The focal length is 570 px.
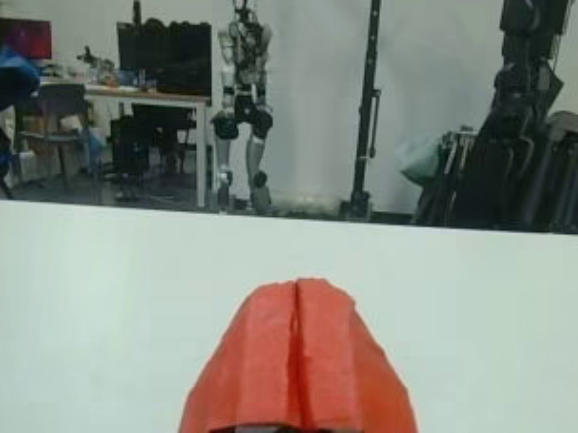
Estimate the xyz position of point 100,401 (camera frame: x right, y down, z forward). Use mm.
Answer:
(-102, 98, 294)

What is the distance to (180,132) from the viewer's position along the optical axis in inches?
146.58

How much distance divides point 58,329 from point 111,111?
11.663ft

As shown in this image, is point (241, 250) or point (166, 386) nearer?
point (166, 386)

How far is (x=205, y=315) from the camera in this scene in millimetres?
418

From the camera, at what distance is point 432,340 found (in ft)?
1.329

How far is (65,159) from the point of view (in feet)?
11.774

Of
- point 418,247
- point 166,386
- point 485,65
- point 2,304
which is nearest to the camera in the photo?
point 166,386

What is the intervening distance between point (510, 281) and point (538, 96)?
1.589m

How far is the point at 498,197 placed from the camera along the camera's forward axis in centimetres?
192.3

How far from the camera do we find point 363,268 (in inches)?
21.97

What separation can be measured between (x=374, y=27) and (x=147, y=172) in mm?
1680

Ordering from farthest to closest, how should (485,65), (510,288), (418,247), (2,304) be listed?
(485,65)
(418,247)
(510,288)
(2,304)

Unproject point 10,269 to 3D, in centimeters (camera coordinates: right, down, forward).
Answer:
(-23.6, 4.5, 48.5)

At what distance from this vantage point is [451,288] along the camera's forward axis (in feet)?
1.695

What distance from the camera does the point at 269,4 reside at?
3204mm

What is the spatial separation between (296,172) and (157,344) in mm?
3016

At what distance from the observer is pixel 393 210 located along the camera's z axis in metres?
3.354

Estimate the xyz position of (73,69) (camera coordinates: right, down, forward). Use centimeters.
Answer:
(-135.0, -89.0, 387.1)

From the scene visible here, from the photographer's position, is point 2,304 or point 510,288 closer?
point 2,304

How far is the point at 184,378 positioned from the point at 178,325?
78mm

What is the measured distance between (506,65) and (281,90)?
1.586 meters

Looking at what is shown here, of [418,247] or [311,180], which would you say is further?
[311,180]
